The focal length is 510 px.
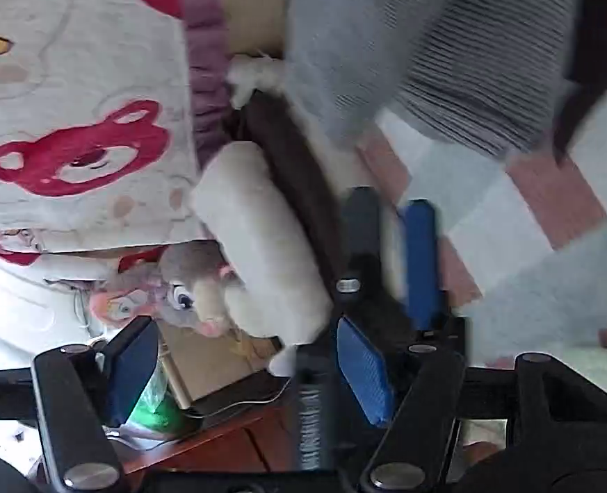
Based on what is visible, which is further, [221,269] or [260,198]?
[221,269]

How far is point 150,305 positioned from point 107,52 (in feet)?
2.048

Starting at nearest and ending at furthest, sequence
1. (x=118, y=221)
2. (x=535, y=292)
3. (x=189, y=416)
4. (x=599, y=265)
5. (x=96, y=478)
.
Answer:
(x=96, y=478)
(x=599, y=265)
(x=535, y=292)
(x=118, y=221)
(x=189, y=416)

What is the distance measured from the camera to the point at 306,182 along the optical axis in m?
0.554

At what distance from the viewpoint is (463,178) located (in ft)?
1.269

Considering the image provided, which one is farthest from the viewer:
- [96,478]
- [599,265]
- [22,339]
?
[22,339]

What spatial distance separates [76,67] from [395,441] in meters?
0.506

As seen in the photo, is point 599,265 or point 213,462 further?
point 213,462

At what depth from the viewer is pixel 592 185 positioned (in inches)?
10.48

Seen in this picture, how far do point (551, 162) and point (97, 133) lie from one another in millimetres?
512

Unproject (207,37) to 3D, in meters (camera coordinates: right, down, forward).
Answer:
(-0.099, -0.224, 0.513)

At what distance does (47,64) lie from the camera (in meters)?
0.440

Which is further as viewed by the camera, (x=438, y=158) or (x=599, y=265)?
(x=438, y=158)

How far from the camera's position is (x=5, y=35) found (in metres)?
0.381

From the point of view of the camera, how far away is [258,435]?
85.9cm

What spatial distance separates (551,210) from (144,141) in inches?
20.37

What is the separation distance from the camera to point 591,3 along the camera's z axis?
20.3cm

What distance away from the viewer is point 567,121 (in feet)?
0.861

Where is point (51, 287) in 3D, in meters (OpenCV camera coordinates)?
(-0.690, 0.123, 1.302)

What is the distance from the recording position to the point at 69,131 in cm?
55.7

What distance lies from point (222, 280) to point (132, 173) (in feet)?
0.890

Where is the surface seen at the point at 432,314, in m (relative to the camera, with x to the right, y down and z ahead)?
(0.058, 0.031, 0.227)

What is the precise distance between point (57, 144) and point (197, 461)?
572 mm
